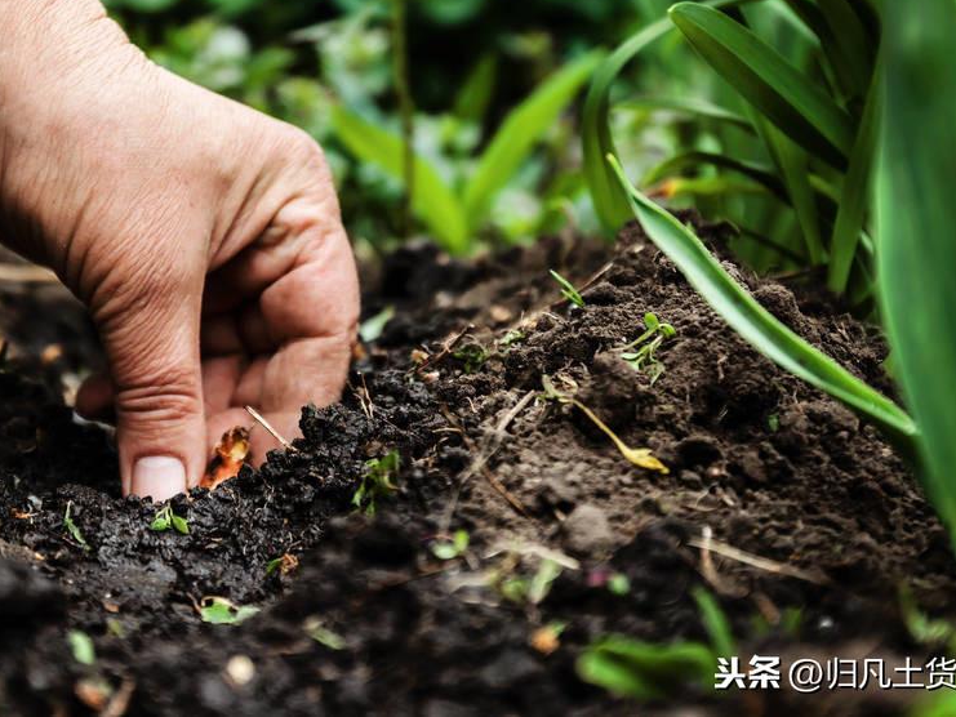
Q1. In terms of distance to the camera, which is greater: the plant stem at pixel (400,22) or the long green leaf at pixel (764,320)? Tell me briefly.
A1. That would be the plant stem.

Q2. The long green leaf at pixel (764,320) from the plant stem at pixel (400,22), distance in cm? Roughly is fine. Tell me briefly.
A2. Approximately 28cm.

